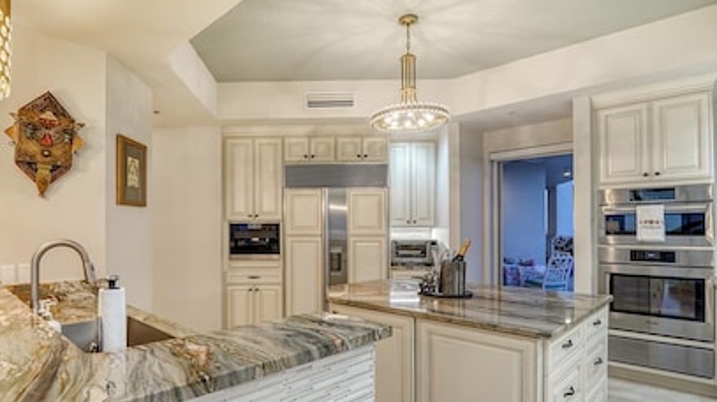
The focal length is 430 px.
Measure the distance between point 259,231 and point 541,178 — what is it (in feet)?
13.9

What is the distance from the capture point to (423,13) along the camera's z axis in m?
3.10

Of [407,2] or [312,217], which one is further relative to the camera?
[312,217]

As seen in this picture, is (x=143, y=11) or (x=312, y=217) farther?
(x=312, y=217)

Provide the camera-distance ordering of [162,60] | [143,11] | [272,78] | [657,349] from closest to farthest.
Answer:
[143,11] < [162,60] < [657,349] < [272,78]

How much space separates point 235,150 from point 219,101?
0.55 metres

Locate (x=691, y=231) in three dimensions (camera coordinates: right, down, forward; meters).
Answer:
(2.49, 0.25, 3.59)

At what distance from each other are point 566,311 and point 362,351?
1486 millimetres

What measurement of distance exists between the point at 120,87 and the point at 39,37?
516 millimetres

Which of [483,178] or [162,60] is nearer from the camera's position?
[162,60]

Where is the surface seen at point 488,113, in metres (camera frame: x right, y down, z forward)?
(1.23, -0.84, 4.45)

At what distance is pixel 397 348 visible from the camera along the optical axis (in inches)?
88.2

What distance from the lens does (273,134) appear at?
4660 mm

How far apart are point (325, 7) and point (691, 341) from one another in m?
3.65

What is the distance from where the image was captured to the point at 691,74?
3.55m

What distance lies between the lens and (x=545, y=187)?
671 cm

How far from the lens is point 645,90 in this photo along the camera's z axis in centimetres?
374

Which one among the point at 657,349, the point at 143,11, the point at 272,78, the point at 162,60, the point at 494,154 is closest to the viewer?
the point at 143,11

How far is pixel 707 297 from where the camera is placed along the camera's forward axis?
3484 mm

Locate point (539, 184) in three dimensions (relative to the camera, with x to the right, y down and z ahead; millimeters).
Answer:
(2544, -214, 6564)

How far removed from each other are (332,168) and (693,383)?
3524mm

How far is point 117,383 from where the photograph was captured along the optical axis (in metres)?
0.70

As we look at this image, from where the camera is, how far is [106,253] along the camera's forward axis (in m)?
2.51
